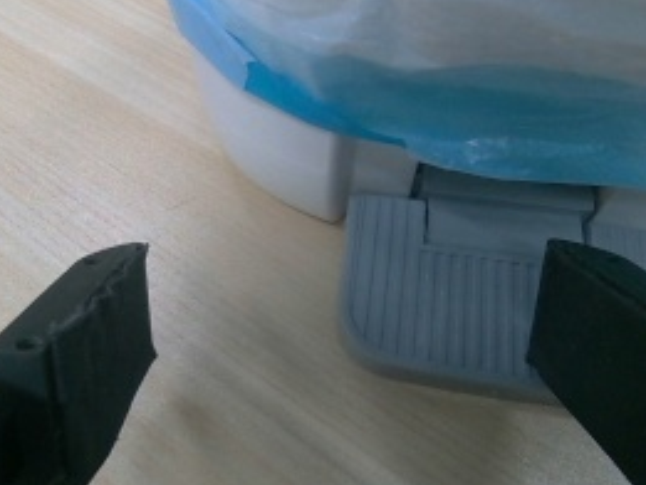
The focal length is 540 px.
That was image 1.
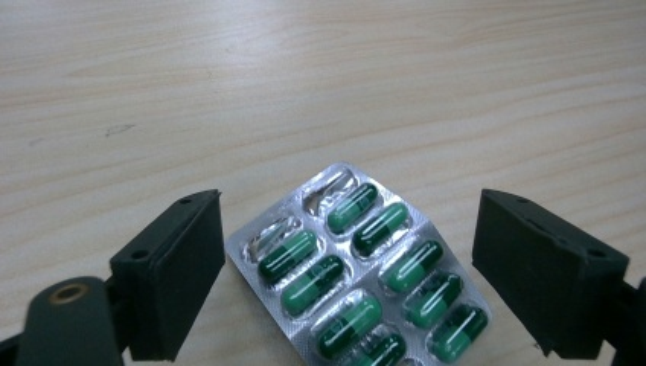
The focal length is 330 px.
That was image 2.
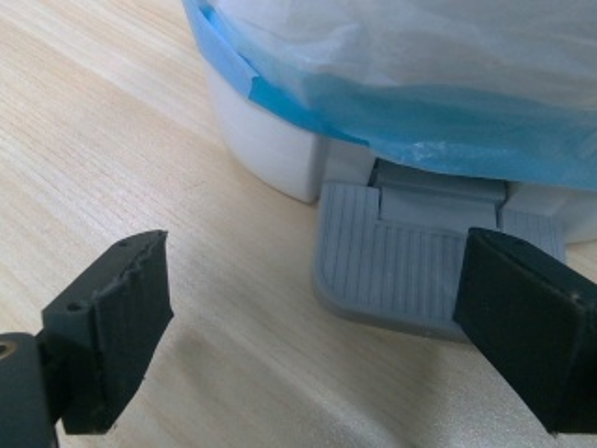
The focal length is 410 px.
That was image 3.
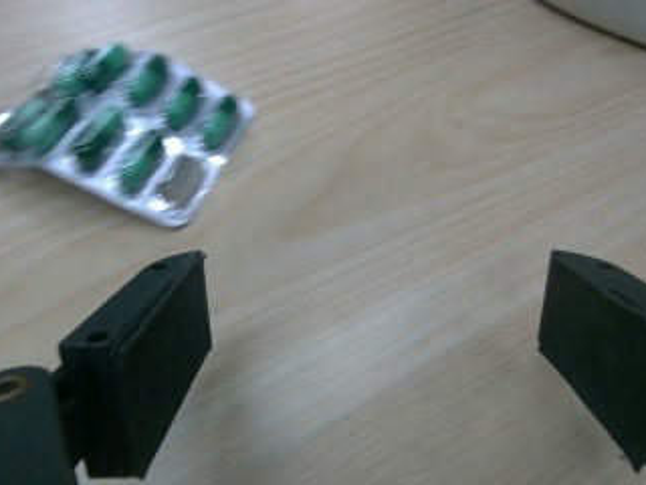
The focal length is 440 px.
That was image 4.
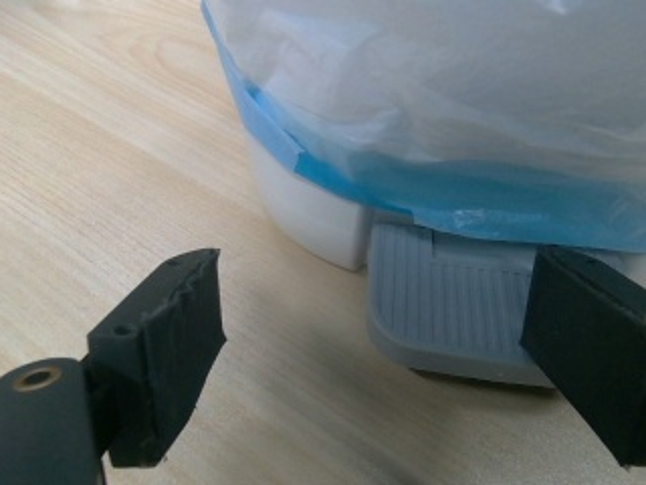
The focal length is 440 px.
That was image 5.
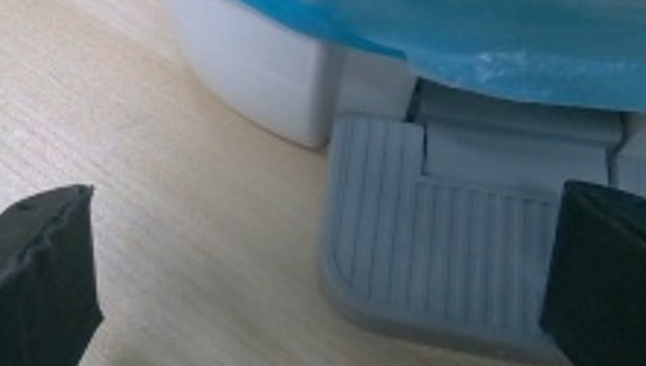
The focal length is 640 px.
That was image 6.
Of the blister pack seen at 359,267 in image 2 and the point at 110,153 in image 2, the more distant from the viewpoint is the point at 110,153 in image 2.
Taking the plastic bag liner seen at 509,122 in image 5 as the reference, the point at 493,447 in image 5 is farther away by 1.6 in.
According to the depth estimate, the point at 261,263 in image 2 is 4.0 in from the camera.
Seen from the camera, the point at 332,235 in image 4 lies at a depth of 5.2 in.
